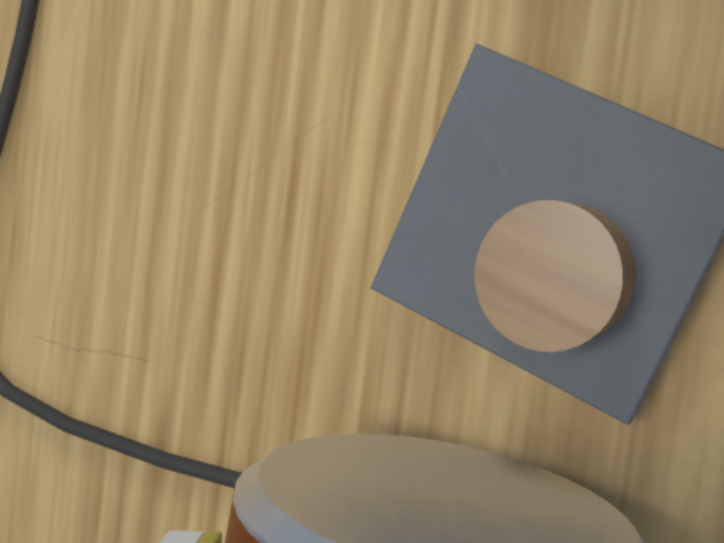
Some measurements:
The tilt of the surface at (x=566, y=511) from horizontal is 90°.
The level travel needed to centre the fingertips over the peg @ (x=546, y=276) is 4.3 centimeters.
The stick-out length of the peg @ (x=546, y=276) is 1.7 centimeters.
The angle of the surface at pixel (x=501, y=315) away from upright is 90°.
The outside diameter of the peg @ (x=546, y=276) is 3.1 centimeters.
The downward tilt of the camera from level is 65°.
